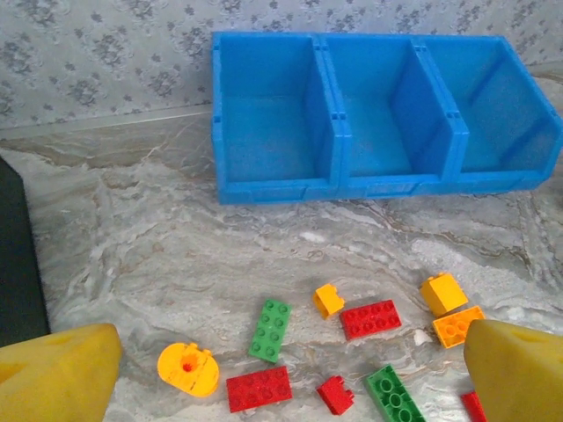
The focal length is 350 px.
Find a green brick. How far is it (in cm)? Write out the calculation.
Location: (268, 334)
Opposite edges: (262, 358), (278, 302)
Size in the image = √((278 - 262)² + (358 - 302)²) = 58 px
Physical size ≈ 6.3 cm
Depth = focal length × physical size / size in the image = 350 × 6.3 / 58 = 38.0 cm
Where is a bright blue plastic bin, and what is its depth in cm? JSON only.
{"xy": [325, 116], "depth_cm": 44.4}
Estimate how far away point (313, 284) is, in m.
0.432
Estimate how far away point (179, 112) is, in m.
0.566
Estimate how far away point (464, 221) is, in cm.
49.7
